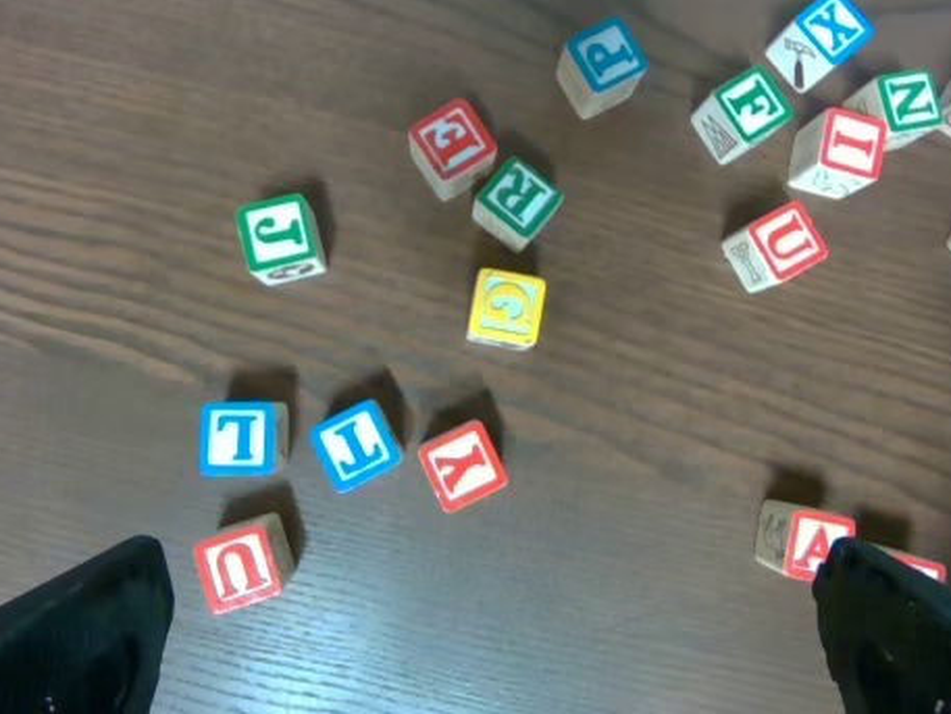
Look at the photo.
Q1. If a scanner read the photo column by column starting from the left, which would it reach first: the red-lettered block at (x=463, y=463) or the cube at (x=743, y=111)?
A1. the red-lettered block

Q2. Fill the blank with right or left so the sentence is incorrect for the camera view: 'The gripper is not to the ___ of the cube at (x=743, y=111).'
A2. left

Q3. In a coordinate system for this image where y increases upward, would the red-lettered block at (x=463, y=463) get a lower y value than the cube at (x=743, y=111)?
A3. yes

